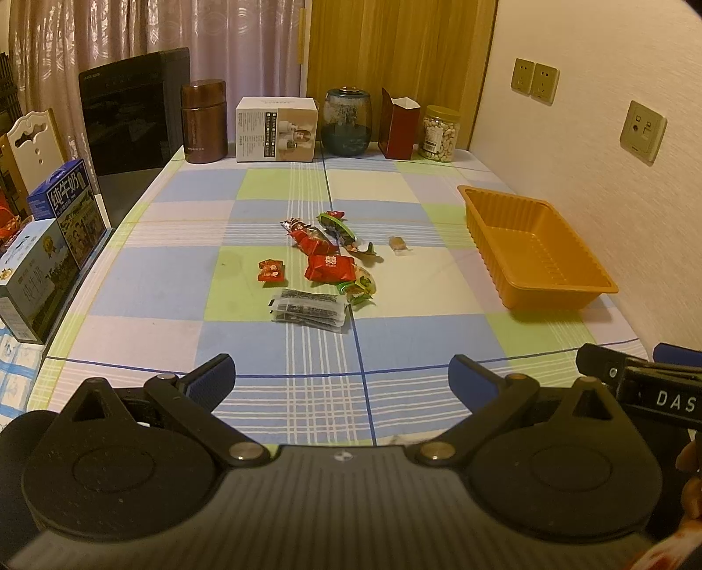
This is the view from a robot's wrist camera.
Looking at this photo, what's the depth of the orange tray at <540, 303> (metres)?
0.38 metres

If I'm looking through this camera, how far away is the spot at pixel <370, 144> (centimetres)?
85 centimetres

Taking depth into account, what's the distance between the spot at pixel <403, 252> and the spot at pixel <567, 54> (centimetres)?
57 centimetres

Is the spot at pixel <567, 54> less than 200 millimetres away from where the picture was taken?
No

